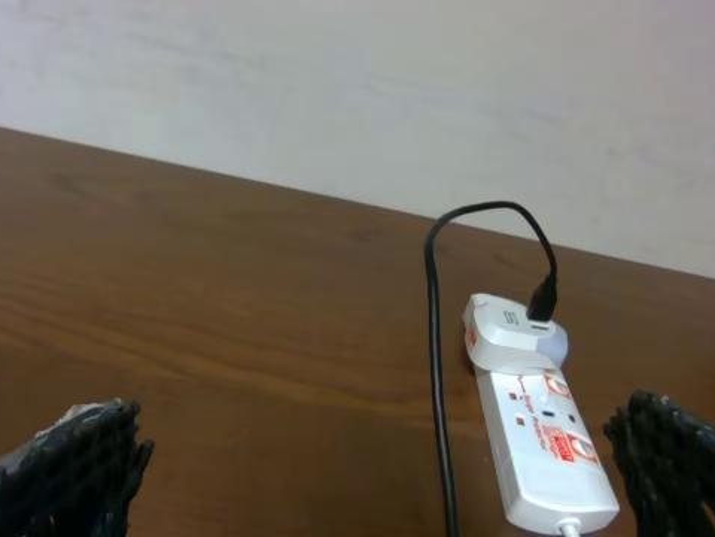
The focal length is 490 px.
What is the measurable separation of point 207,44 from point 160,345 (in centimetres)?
37.1

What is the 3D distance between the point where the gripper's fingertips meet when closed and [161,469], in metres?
0.210

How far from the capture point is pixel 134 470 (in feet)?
0.299

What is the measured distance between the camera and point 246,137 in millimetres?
596

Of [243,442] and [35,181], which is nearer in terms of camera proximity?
[243,442]

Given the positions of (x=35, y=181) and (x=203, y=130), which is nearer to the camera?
(x=35, y=181)

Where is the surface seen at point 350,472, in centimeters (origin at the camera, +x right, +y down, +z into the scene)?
(-0.4, 11.6, 27.6)

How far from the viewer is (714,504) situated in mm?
67

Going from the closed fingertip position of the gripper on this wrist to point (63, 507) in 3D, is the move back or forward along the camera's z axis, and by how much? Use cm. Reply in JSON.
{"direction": "back", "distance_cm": 2.4}

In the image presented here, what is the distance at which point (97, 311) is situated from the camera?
360 mm

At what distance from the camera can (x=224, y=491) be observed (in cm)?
25.5

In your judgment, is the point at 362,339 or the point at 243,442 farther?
the point at 362,339

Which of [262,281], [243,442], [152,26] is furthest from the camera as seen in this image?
[152,26]

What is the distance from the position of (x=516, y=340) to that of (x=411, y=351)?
0.080 metres

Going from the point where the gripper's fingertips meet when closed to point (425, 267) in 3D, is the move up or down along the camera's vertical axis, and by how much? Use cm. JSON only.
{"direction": "up", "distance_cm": 3.5}

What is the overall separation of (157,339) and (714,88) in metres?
0.622

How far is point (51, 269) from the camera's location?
39.3 cm

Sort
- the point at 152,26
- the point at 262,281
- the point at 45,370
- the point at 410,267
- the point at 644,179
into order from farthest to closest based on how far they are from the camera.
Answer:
the point at 644,179 → the point at 152,26 → the point at 410,267 → the point at 262,281 → the point at 45,370

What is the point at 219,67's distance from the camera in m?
0.557

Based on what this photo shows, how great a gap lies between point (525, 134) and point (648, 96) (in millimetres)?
139

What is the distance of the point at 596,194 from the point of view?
1.962 ft

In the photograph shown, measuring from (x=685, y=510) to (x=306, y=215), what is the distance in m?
0.501

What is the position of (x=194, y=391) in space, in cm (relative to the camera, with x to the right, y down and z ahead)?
(-10.3, 7.8, 30.9)

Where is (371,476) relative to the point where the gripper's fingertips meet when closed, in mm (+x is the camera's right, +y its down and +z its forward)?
(7, 85, 182)

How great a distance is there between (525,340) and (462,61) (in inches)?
13.36

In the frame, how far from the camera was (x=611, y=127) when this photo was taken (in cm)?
55.6

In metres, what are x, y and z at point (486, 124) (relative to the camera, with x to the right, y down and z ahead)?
(0.152, -0.169, 0.565)
